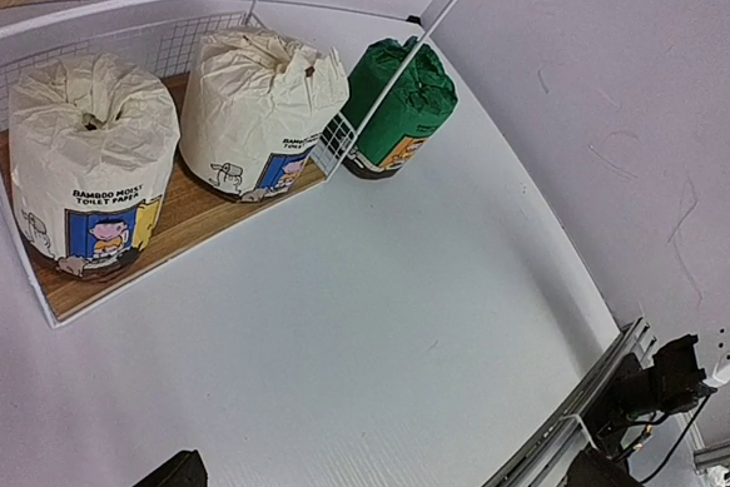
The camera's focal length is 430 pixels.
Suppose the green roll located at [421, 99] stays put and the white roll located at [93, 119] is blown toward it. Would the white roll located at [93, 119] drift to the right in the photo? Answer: Yes.
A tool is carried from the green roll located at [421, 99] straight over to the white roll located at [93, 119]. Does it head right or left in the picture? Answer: Left.
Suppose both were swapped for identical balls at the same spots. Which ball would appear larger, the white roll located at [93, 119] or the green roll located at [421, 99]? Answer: The white roll.
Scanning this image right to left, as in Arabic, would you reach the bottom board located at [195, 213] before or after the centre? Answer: After.
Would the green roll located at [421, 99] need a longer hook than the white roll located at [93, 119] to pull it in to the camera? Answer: Yes.
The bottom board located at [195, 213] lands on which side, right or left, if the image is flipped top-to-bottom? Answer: Left.
